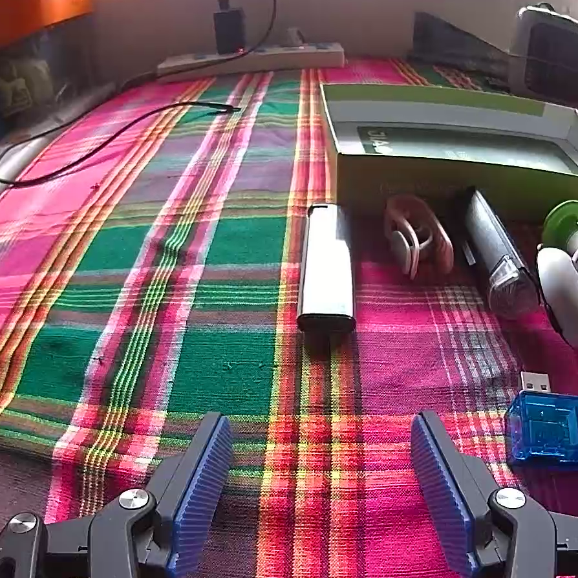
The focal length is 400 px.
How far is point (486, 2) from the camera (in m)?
0.447
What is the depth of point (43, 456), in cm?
11.2
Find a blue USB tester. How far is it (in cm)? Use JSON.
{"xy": [573, 429], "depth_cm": 10.8}
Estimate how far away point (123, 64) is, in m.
0.502
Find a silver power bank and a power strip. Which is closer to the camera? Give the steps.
Silver power bank: at (326, 267), depth: about 16.4 cm
Power strip: at (250, 57), depth: about 44.0 cm
Depths: 16.4 < 44.0
Answer: silver power bank
